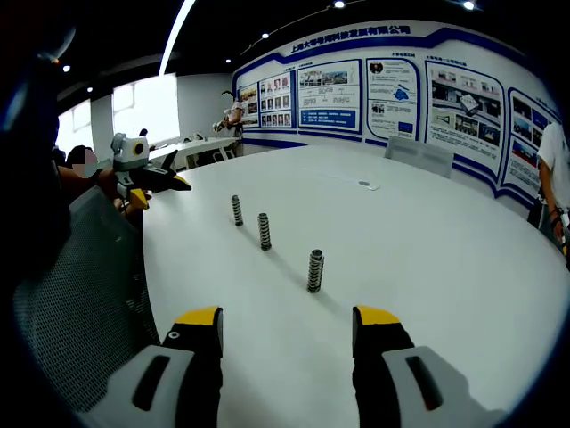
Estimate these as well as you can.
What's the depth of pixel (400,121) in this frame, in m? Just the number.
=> 1.62
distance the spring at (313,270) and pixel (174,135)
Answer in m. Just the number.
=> 4.62
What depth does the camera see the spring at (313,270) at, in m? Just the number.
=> 0.19
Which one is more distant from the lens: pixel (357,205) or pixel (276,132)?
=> pixel (276,132)
